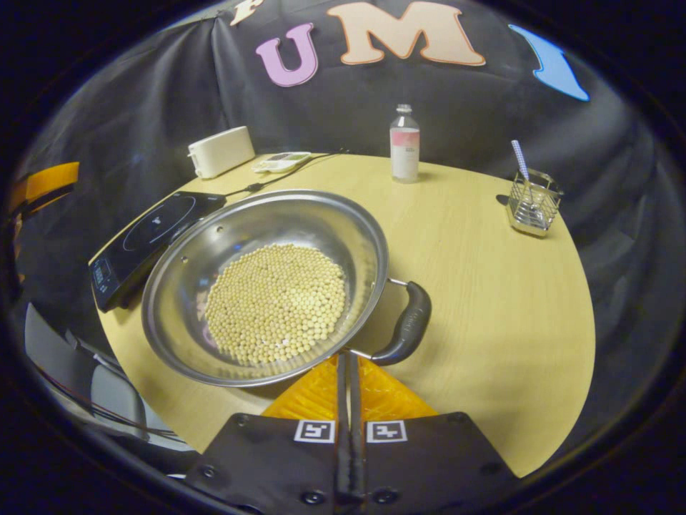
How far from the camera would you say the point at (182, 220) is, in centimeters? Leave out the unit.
33.4

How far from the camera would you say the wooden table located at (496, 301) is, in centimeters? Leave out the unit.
22.0

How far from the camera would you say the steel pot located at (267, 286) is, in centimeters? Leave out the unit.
25.4

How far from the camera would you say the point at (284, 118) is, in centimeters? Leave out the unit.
62.0

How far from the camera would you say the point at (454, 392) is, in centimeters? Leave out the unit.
15.4

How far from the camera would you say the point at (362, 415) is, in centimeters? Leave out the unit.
7.5

